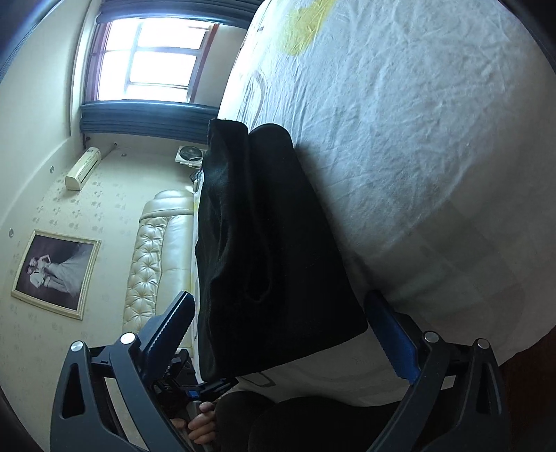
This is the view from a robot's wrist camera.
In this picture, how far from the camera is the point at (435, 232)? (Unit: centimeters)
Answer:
6.4 centimeters, roughly.
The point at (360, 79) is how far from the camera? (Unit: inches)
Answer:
That's 3.7 inches.
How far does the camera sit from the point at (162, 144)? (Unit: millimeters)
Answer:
Around 2678 millimeters.
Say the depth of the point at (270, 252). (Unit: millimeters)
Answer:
Around 111 millimeters.
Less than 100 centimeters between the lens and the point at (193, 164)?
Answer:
No.
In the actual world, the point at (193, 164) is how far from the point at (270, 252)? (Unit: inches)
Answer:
Best guess: 112.6 inches.
